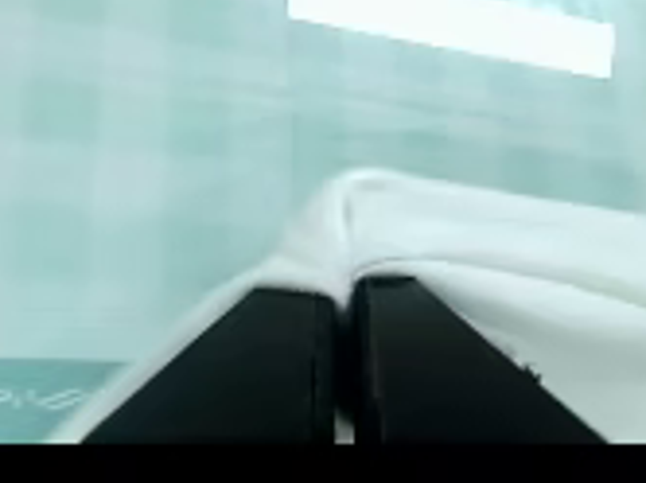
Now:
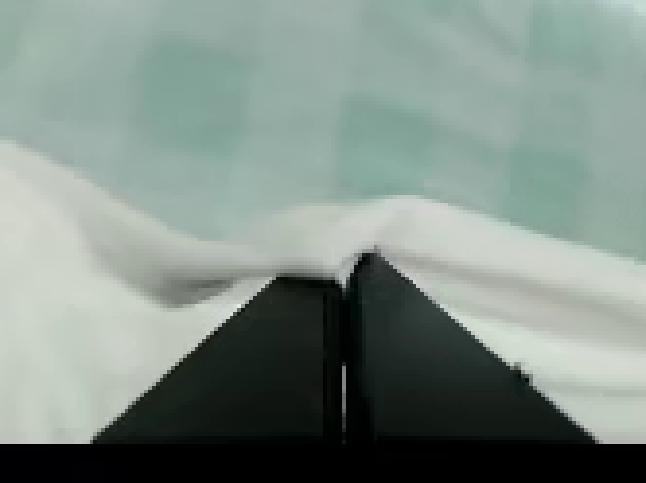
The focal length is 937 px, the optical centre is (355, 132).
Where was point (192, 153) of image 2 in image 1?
[63, 20]
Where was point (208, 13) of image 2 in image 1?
out of view
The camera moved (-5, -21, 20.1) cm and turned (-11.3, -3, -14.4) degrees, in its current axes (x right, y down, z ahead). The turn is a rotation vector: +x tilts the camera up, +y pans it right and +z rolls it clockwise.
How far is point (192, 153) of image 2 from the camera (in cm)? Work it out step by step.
Same point in image 1: (63, 20)
Lens distortion: small
Without the rotation = (63, 20) rotated by (11.3, 3, 14.4) degrees = (164, -237)
Shift in y = -237 - 153 = -390 px
Pixels from centre = -237 - 132 = -369 px
Depth = (focal length · move down - pixels from centre · move ahead) / shift = (937 · (-21) - (-369) · 20.1) / (-390) = (-19677 - (-7416.9)) / (-390) = -12260.1 / (-390) = 31.4 cm
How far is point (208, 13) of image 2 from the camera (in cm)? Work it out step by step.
Same point in image 1: out of view, so can't triangulate
Depth ≈ 32.2 cm
